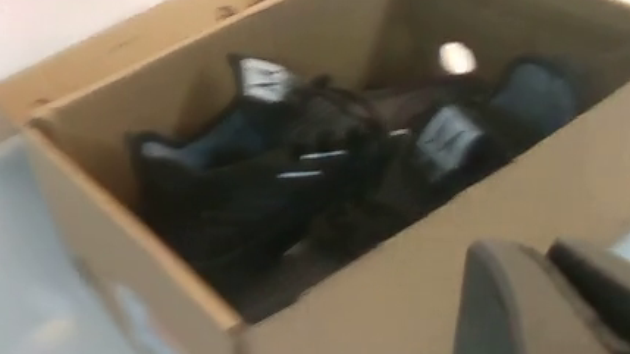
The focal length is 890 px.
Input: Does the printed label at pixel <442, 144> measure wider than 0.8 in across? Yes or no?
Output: yes
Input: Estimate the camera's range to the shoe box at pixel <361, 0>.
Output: 62.8 cm
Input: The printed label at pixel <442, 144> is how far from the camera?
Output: 46.1 cm
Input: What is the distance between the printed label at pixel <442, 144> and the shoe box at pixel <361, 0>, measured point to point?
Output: 19.4 cm
